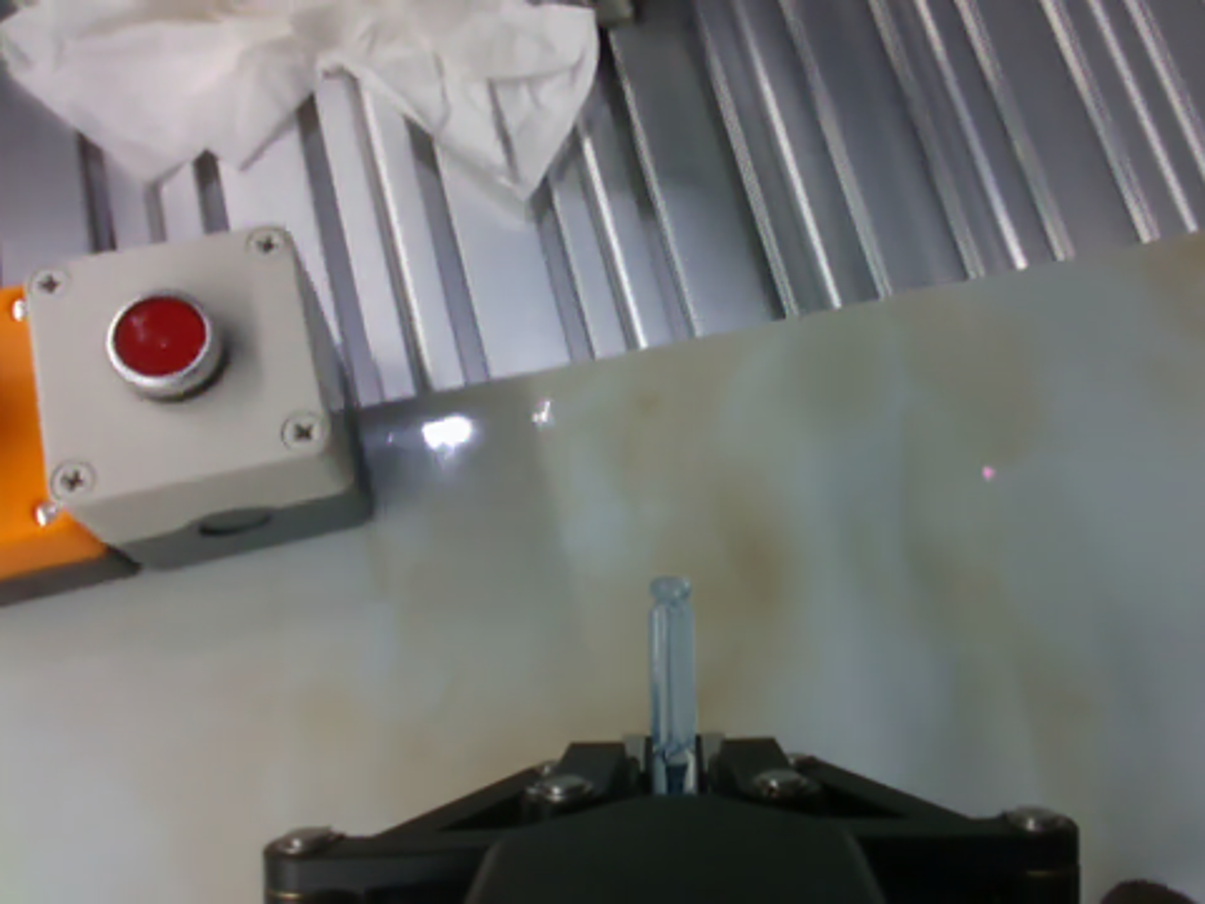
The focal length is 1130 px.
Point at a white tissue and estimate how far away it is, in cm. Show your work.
Position in the image: (174, 76)
Edge pixels: (14, 75), (583, 101)
Apparent span = sqrt((583 - 14)^2 + (101 - 75)^2) = 570 px
Physical span: about 21.2 cm
Depth = focal length * physical span / apparent span = 1130 * 21.2 / 570 = 42.0 cm
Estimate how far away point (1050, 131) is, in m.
0.483
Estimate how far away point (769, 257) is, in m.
0.449
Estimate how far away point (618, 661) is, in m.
0.391
